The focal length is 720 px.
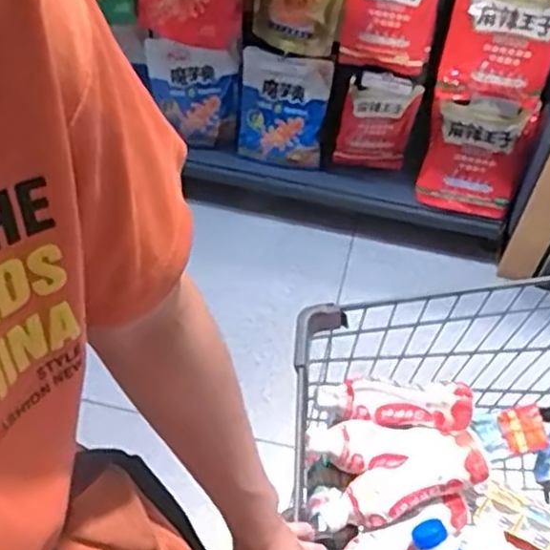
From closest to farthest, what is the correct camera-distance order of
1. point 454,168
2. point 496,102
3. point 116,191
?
point 116,191
point 496,102
point 454,168

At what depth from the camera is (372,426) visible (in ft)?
2.901

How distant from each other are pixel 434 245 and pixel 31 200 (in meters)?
1.521

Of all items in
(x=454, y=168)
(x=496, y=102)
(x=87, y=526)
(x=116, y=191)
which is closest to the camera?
(x=116, y=191)

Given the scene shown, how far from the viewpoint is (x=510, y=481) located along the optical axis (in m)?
0.994

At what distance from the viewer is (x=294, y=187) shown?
1795 mm

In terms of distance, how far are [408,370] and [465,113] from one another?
2.706 feet

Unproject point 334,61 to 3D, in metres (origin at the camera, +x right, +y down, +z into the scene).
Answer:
(0.130, -0.460, 1.578)

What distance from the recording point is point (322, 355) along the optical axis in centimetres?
91.5

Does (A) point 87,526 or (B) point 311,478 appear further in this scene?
(B) point 311,478

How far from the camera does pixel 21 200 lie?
284mm

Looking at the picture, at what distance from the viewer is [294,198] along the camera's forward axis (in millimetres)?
1818

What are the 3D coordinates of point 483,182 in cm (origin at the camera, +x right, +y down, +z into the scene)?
(47.8, -21.1, 163.8)

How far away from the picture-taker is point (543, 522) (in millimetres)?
885

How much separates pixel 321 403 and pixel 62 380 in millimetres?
600

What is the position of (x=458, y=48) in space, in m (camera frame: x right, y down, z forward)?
(0.372, -0.458, 1.464)

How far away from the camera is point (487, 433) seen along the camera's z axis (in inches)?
39.49

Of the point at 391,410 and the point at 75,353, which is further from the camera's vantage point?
the point at 391,410

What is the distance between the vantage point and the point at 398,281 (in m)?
1.714

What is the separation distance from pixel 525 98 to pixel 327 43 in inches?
16.89

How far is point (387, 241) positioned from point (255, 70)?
503mm

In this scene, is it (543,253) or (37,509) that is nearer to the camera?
(37,509)

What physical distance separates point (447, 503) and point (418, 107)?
1.001 meters
